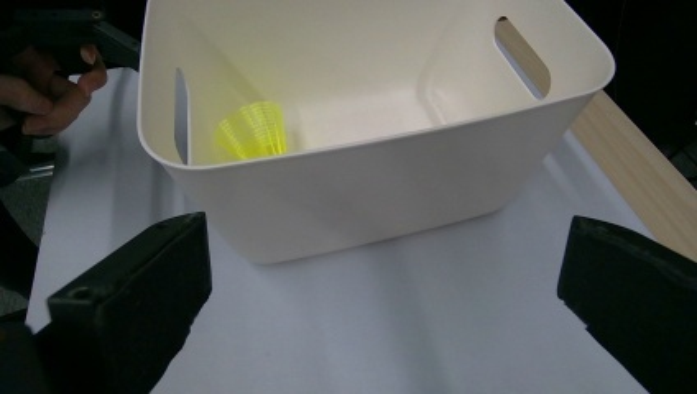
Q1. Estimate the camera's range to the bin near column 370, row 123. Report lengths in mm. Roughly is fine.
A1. 361 mm

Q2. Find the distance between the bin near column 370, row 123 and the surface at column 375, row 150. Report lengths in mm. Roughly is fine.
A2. 196 mm

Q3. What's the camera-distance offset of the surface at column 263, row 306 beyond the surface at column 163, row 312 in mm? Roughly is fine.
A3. 204 mm

